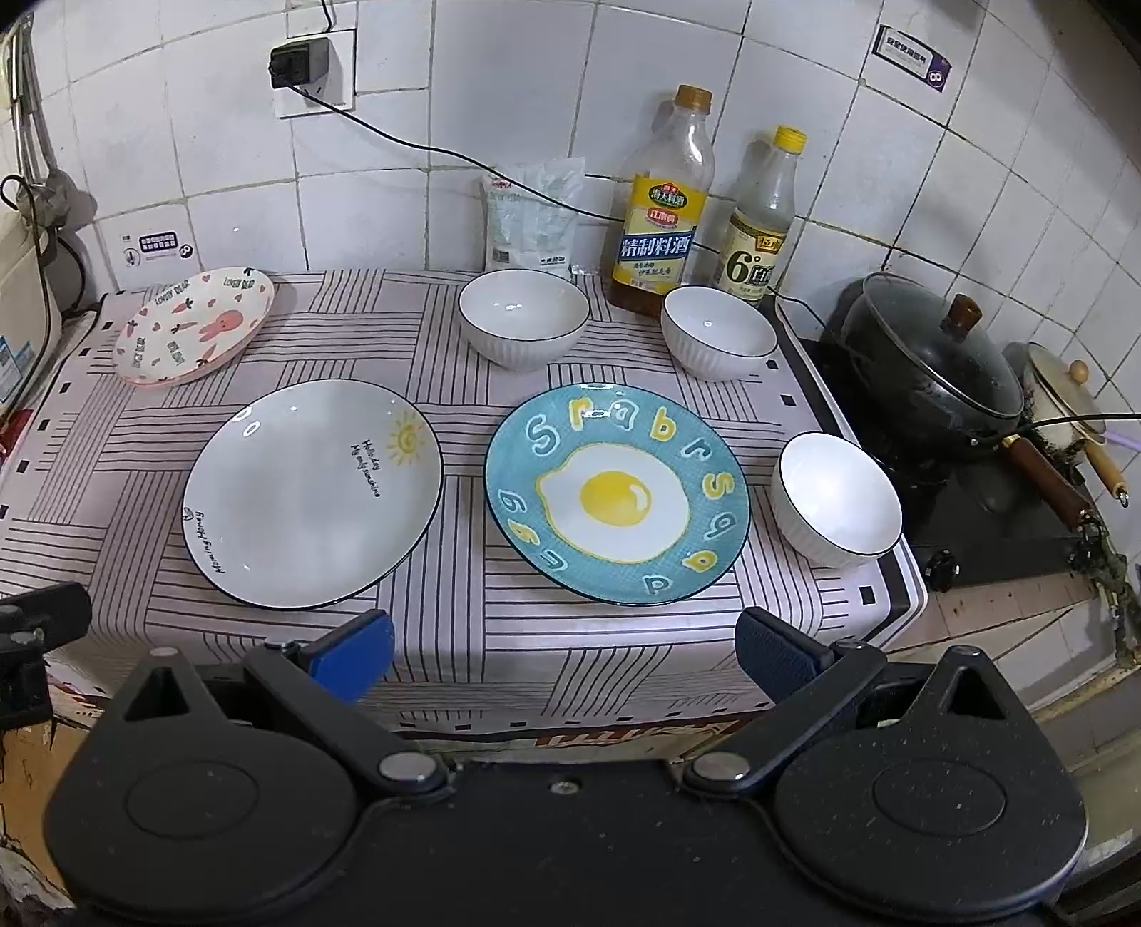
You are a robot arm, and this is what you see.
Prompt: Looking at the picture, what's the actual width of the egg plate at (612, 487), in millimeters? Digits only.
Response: 198

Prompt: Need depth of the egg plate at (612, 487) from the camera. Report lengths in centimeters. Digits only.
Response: 41

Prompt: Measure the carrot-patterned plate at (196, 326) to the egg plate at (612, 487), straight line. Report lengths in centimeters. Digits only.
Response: 49

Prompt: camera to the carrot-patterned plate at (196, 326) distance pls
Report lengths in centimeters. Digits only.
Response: 47

